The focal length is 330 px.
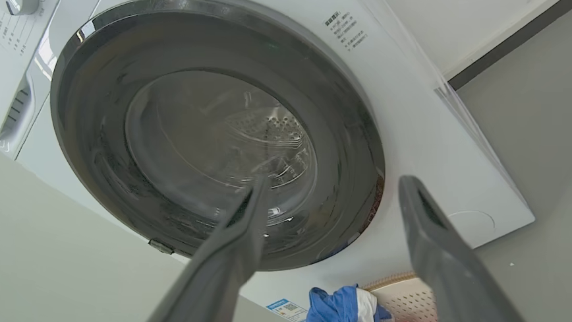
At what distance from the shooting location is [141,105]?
524 mm

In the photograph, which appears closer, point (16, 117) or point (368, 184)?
point (368, 184)

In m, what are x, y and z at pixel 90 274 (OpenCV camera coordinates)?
(-0.731, 0.426, 1.310)

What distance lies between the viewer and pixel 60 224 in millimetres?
1319

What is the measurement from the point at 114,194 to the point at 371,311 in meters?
0.479

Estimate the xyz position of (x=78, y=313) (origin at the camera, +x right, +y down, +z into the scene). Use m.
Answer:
(-0.734, 0.541, 1.234)

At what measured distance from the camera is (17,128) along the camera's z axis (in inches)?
22.77

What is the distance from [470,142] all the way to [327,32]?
0.258 m

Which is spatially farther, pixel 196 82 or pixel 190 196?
pixel 190 196

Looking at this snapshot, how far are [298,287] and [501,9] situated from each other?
0.922 meters

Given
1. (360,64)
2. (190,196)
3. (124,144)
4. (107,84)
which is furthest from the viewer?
(190,196)

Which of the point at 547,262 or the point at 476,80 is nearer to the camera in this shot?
the point at 547,262

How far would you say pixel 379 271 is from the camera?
654mm

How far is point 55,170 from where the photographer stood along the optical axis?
62.0cm

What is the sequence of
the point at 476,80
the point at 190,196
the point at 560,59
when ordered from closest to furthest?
the point at 190,196
the point at 560,59
the point at 476,80

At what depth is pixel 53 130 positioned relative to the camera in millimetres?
566

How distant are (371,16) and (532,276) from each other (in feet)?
1.630

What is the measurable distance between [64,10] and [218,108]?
21.9 cm

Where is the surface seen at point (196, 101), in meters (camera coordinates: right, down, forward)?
(-0.134, -0.090, 0.519)

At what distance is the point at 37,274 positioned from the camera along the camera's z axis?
1237mm

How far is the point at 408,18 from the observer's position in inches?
35.89

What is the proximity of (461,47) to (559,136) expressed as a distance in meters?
0.432

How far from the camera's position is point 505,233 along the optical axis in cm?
54.9
